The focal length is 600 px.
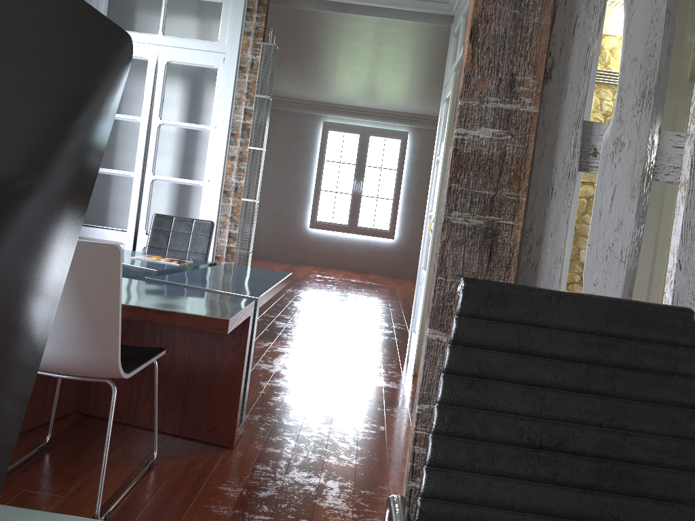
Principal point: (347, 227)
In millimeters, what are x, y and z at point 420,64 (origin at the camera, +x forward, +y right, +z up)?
(7386, 897, 1994)

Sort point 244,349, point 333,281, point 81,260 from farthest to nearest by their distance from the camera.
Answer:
point 333,281 > point 244,349 > point 81,260

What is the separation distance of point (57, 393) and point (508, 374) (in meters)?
2.05

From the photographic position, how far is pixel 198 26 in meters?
4.96

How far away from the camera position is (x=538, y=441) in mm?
1020

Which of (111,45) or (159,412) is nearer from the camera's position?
(111,45)

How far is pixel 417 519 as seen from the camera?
983 millimetres

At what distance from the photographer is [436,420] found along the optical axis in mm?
1029

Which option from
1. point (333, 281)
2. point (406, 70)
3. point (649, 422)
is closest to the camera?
point (649, 422)

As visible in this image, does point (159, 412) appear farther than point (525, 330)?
Yes

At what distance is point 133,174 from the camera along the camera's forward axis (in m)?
4.66

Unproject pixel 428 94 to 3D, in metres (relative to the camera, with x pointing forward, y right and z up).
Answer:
(9.08, 1.23, 2.00)

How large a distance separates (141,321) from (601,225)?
163 centimetres

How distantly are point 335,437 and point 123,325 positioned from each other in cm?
115

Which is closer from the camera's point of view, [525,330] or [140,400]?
[525,330]

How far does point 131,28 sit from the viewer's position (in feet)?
16.4

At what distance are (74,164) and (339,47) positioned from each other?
703cm

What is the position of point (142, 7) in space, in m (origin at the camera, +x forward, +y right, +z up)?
(4.98, -1.70, 1.82)

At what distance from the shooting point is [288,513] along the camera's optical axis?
2.17 metres

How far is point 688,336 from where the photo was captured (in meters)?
1.05

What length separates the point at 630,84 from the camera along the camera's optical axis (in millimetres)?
1375

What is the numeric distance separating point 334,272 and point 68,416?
7802 mm

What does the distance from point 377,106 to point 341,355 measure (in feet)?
22.5
